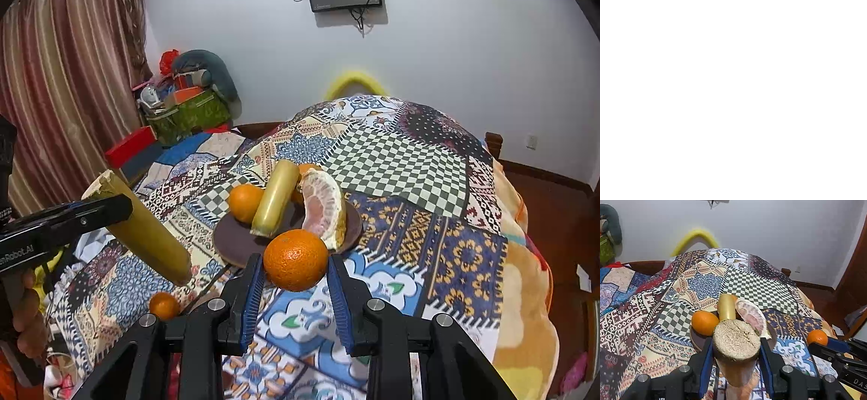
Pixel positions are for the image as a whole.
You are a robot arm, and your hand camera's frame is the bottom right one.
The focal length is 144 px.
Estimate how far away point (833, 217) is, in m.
1.23
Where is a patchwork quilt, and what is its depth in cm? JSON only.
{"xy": [701, 281], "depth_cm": 47.9}
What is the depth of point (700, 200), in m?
1.02
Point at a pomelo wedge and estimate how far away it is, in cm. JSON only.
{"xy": [752, 316], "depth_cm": 33.1}
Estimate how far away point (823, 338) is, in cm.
17.6
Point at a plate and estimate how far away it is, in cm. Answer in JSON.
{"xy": [696, 339], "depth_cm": 28.1}
